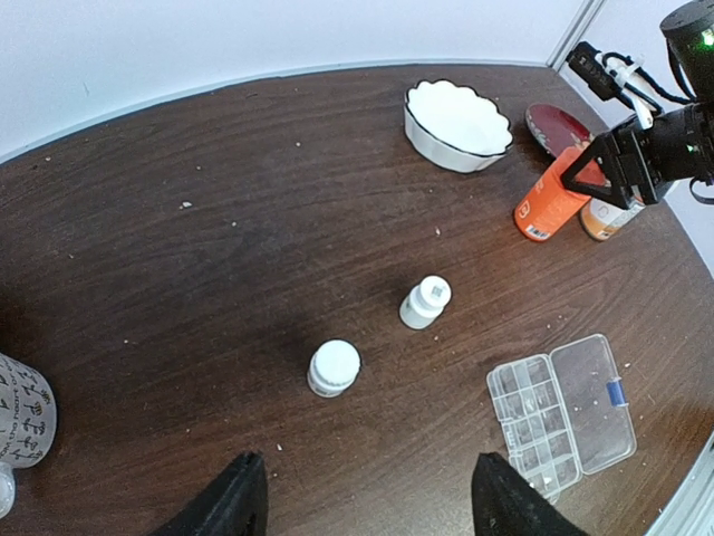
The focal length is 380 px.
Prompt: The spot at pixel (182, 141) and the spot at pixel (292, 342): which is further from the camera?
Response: the spot at pixel (182, 141)

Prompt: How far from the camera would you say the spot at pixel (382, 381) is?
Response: about 29.7 centimetres

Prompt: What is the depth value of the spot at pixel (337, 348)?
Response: about 24.1 centimetres

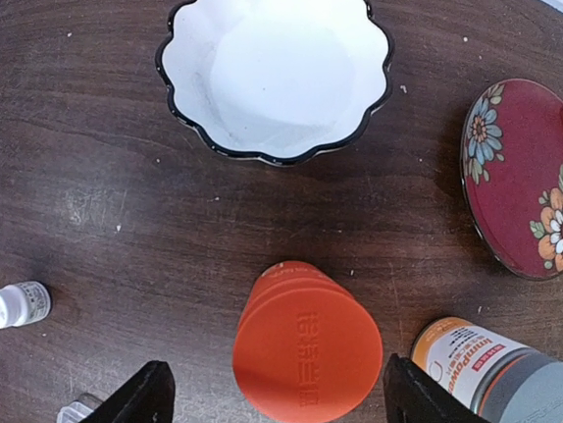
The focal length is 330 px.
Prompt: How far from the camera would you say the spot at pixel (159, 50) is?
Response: about 17.3 centimetres

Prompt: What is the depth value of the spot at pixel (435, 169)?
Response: about 21.7 centimetres

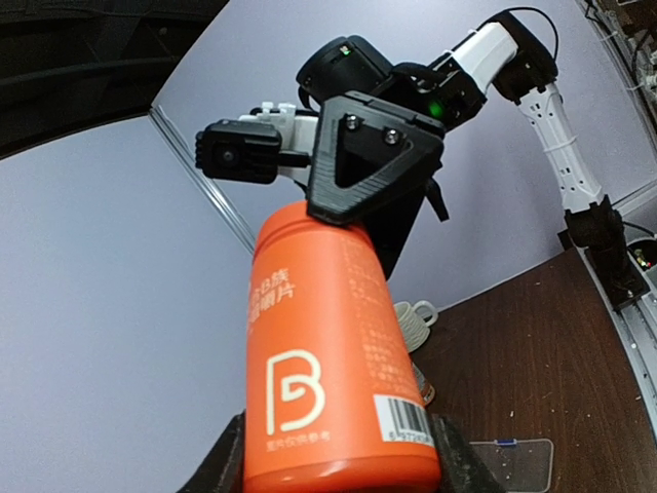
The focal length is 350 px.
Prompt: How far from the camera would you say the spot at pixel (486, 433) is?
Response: about 42.1 centimetres

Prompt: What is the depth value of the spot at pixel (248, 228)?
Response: about 99.0 centimetres

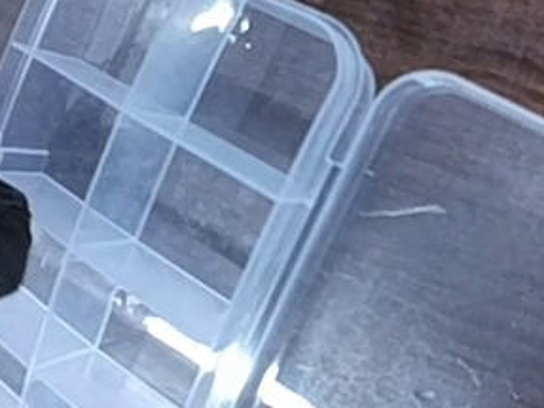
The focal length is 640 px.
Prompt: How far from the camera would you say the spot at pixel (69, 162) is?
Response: about 12.9 centimetres

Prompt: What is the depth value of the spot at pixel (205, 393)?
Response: about 11.8 centimetres

